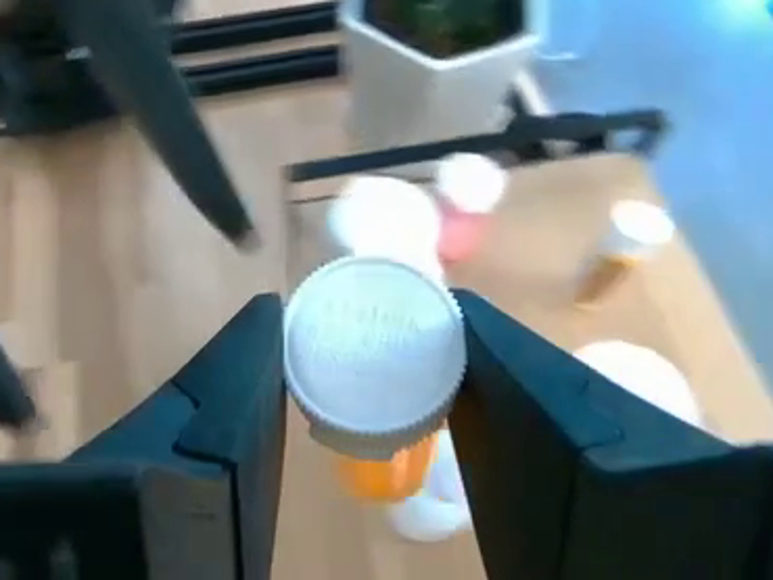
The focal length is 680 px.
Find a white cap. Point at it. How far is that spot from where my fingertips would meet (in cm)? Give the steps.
Where the fingertips would meet: at (365, 320), depth ~ 10.9 cm
White cap: at (375, 322), depth ~ 9.5 cm
Ahead = object depth - fingertip depth = 9.5 - 10.9 = -1.4 cm
Right of the fingertips ~ 0.0 cm
Down from the fingertips ~ -0.2 cm
Distance = sqrt(ahead**2 + right**2 + down**2) = sqrt((-1.4)**2 + 0.0**2 + (-0.2)**2) = 1.4 cm
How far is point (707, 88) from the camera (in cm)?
169.1
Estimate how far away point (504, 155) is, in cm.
38.4
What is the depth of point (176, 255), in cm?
51.6
